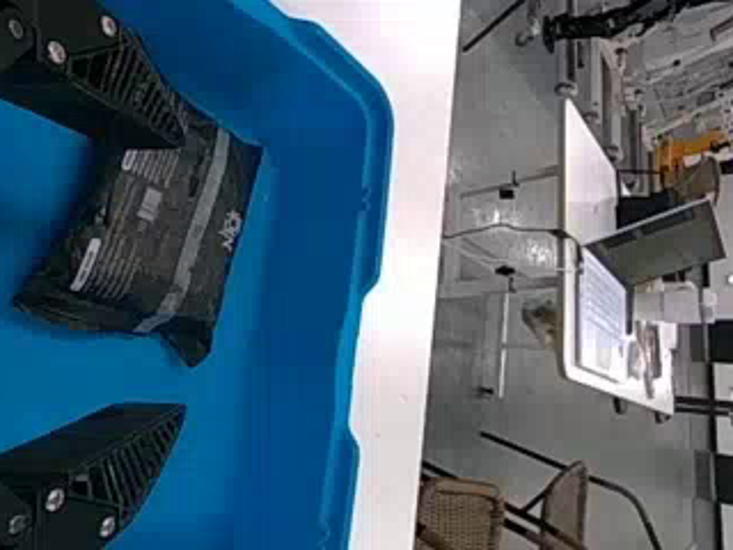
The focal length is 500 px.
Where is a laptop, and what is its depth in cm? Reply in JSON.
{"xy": [667, 244], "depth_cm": 103.8}
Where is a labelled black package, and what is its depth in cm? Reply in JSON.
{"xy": [131, 278], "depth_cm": 21.6}
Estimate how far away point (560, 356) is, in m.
0.93
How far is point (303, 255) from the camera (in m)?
0.30
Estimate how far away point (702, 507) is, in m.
7.66
